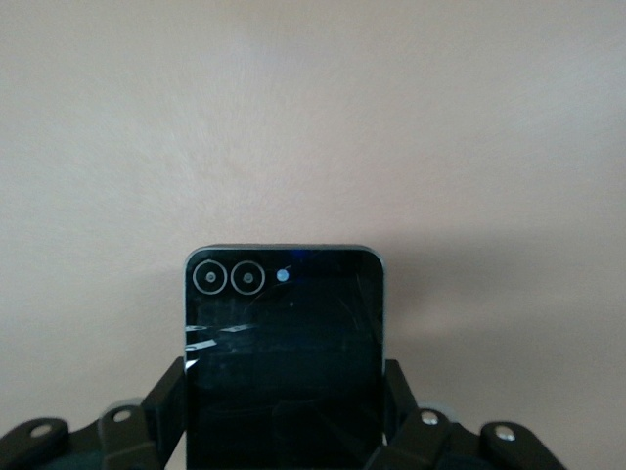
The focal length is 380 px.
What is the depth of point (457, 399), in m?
0.207
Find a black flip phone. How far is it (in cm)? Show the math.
Location: (286, 362)
Edges: (185, 356), (382, 356)
Span in pixels = 382 − 185 = 197 px
Actual span ≈ 7.0 cm
Depth = focal length × actual span / span in pixels = 380 × 7.0 / 197 = 13.5 cm
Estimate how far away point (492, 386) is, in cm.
20.7
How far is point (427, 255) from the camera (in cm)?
20.2
